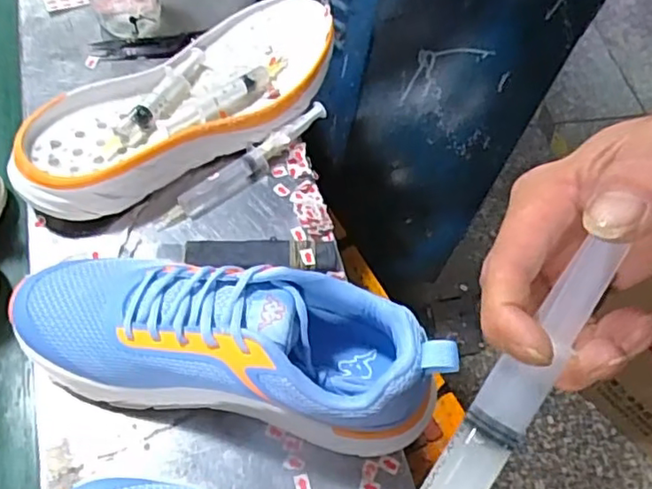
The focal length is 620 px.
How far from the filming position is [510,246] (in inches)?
9.29

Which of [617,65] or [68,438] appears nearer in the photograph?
[68,438]

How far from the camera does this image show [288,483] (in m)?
0.41

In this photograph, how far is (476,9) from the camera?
2.215 feet

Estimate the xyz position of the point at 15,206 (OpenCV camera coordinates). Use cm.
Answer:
(-26.0, -3.2, 51.0)

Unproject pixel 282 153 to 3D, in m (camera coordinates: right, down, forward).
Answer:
(-0.039, -0.080, 0.552)

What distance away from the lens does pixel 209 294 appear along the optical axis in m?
0.38

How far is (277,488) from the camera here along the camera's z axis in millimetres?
412

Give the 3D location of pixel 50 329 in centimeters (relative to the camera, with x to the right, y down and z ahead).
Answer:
(-17.6, 5.4, 38.9)

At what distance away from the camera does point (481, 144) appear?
0.90 m

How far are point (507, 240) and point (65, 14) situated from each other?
0.57 meters

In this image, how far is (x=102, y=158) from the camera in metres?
0.49

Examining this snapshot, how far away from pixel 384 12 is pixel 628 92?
51.01 inches

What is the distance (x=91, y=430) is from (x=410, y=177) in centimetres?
63.1

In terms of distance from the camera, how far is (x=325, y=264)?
490 mm

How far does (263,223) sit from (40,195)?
17.4 centimetres

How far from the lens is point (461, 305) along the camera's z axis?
128.4cm

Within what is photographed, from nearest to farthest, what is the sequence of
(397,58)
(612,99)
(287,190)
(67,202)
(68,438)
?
(68,438) < (67,202) < (287,190) < (397,58) < (612,99)

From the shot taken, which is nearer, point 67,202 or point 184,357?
point 184,357

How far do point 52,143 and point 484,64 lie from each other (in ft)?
1.64

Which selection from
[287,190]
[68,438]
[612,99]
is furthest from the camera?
[612,99]

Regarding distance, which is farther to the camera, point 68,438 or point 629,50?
point 629,50

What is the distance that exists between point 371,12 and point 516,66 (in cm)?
22.0
